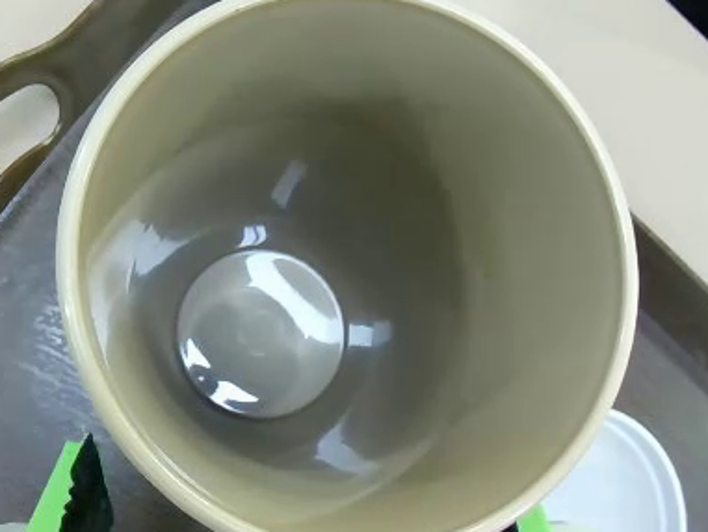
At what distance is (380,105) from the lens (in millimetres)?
129

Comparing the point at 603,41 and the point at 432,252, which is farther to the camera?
the point at 603,41

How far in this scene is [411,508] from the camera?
0.103 metres

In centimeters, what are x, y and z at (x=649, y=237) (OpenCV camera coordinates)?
(12.6, -1.2, 26.9)

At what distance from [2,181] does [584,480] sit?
25.3 cm

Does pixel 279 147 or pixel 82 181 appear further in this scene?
pixel 279 147

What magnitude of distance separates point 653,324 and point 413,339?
0.609 ft

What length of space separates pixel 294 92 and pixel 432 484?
76 millimetres

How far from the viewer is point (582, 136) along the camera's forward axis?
10.5cm

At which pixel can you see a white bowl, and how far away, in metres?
[634,518], 0.236 metres

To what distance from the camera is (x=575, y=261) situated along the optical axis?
0.114 meters

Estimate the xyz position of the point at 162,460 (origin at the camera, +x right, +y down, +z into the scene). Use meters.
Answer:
(-0.024, 0.025, 0.083)

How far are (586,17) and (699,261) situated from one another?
13.1 centimetres

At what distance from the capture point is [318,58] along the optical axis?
0.383 feet

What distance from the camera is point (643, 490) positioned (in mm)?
232

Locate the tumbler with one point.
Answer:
(346, 270)

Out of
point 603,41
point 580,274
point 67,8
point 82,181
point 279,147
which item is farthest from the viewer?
point 603,41

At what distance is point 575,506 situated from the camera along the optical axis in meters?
0.250

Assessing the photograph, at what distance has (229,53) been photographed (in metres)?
0.105
